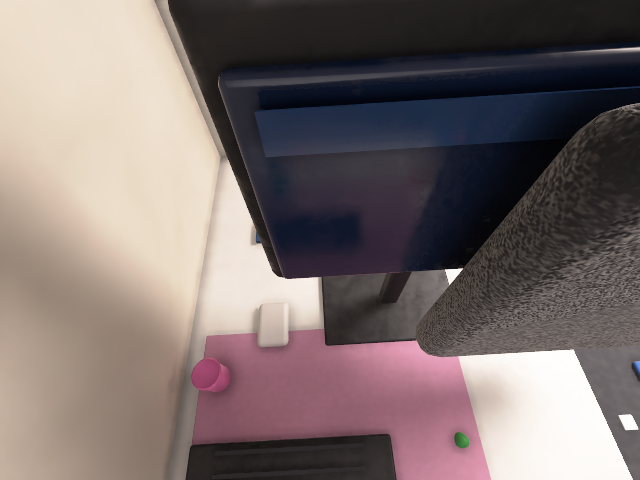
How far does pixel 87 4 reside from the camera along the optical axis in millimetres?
573

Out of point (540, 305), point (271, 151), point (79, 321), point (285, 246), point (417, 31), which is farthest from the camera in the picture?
point (79, 321)

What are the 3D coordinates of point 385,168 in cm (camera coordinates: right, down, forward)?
(7.3, -7.9, 34.1)

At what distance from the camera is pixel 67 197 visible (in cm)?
50.1

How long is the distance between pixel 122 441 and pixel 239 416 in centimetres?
27.7

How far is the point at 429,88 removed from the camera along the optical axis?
261 mm

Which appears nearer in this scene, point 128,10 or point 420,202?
point 420,202

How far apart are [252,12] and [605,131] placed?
266mm

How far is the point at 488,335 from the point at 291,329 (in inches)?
22.35

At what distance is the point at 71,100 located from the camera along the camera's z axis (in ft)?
1.71

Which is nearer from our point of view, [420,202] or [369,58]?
[369,58]

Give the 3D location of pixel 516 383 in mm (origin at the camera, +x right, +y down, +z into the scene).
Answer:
(526, 384, 823)

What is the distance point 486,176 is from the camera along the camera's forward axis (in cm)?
36.0

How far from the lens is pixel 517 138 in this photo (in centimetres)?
29.3

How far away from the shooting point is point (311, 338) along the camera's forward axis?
0.90 m

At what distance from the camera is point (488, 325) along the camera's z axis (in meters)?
0.44

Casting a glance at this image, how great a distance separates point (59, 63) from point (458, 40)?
60.6cm

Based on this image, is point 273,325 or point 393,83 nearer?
point 393,83

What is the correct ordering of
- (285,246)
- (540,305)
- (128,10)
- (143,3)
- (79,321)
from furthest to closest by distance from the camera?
(143,3), (128,10), (79,321), (285,246), (540,305)

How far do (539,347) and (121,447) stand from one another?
0.83 meters

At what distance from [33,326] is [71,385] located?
0.405 feet

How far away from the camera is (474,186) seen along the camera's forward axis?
37.5 cm

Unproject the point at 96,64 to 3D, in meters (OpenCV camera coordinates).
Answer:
(-0.427, -0.335, 0.587)
